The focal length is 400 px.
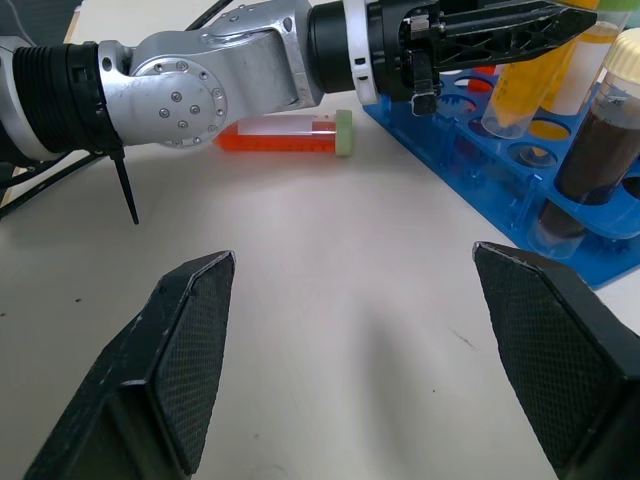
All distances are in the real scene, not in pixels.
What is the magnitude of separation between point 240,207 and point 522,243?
0.175m

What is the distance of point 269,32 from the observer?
0.200m

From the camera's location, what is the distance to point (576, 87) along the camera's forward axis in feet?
0.844

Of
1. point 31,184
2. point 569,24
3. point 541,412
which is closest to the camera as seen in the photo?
point 541,412

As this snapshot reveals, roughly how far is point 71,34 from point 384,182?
0.442m

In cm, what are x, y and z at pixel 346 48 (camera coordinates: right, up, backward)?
(1.7, 9.9, -20.4)

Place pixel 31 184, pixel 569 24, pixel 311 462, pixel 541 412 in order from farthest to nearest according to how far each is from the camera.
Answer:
pixel 31 184 > pixel 569 24 > pixel 311 462 > pixel 541 412

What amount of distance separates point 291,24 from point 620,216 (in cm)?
19.4

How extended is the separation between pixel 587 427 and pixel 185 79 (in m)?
0.208

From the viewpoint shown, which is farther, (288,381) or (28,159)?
(28,159)

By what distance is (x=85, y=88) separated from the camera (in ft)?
0.649

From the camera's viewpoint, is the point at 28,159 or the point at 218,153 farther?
the point at 218,153

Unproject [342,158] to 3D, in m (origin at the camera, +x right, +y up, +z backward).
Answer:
(0.021, 0.060, -0.297)

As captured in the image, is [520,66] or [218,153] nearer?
[520,66]

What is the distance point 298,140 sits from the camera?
0.289 meters

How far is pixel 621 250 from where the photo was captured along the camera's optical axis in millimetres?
227

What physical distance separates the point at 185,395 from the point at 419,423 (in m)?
0.122

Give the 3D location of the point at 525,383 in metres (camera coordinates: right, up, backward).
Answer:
(0.042, -0.029, -0.077)

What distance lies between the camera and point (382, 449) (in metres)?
0.153

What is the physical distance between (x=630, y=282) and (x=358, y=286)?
14.9 centimetres

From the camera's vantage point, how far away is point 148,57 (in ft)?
0.651

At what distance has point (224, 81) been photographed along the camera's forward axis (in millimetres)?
207

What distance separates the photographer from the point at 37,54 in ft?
0.649
